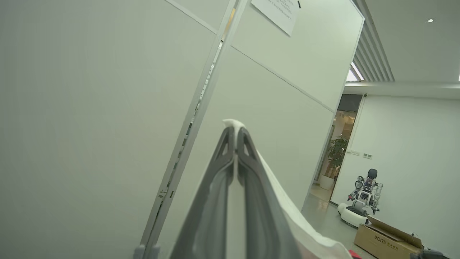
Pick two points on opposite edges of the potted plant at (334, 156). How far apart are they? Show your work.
True size: about 144.4 cm
Edge pixels: (325, 189), (341, 135)
Size in the image = sqrt((341 - 325)^2 + (189 - 135)^2) = 56 px
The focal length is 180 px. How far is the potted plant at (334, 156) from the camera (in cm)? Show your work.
Depth = focal length * true size / size in the image = 180 * 144.4 / 56 = 464.1 cm
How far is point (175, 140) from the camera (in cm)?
77.7
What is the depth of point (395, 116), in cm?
384.0
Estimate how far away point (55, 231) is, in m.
0.59
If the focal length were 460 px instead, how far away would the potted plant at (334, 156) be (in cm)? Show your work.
Depth = focal length * true size / size in the image = 460 * 144.4 / 56 = 1186.1 cm
